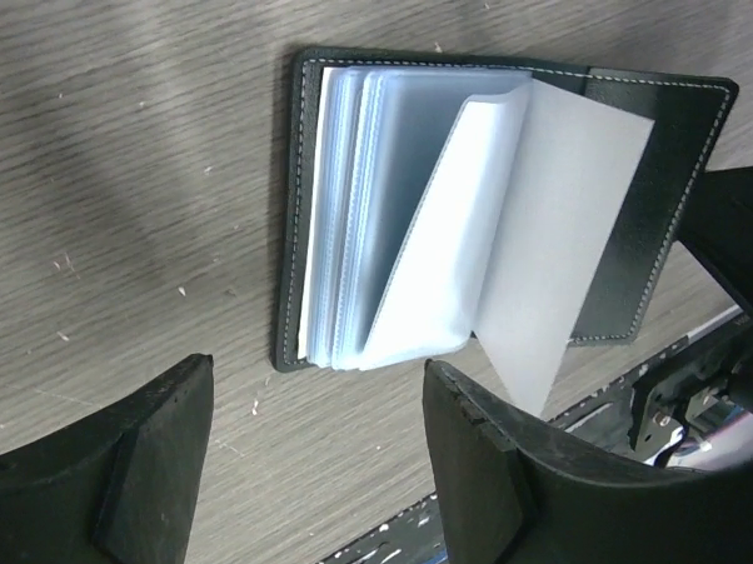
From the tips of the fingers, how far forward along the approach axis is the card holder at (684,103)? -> Around 82 mm
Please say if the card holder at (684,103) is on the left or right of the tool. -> Right
